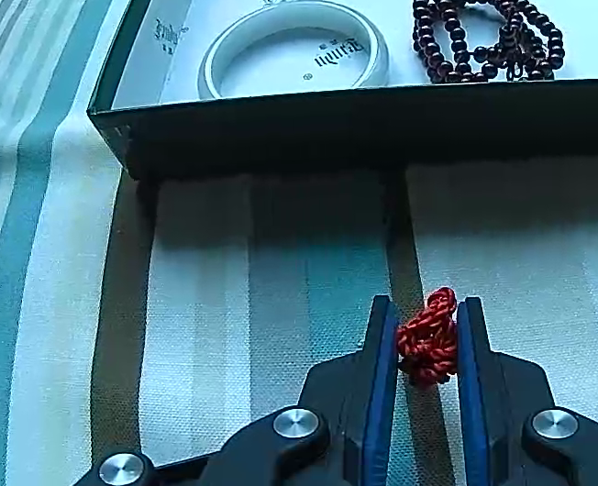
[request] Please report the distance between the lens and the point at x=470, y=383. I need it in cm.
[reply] Roughly 9.1 cm from the viewpoint.
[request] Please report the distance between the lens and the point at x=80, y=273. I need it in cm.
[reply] Roughly 17.7 cm from the viewpoint.
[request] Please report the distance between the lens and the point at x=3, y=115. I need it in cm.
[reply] Roughly 22.5 cm from the viewpoint.
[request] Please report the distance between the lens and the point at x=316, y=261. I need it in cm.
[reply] Roughly 16.4 cm from the viewpoint.
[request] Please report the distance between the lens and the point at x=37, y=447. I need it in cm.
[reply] Roughly 15.0 cm from the viewpoint.
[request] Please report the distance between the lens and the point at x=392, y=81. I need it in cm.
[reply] Roughly 19.1 cm from the viewpoint.
